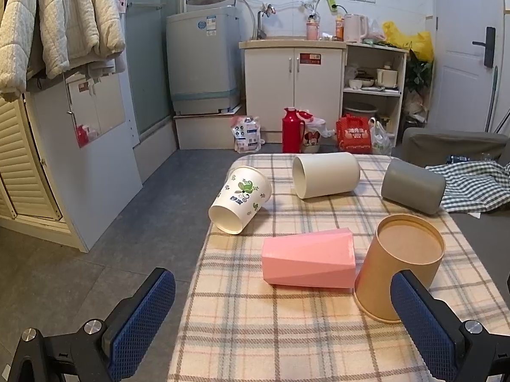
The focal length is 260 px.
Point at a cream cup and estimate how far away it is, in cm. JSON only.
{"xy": [326, 175], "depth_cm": 41.5}
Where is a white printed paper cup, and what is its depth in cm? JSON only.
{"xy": [241, 199], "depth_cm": 35.2}
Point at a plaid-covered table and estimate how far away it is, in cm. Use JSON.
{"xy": [292, 365], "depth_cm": 20.9}
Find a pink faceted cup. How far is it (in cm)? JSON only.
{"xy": [309, 259], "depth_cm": 26.2}
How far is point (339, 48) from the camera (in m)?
1.619
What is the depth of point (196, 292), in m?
0.280
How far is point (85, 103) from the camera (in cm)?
91.5
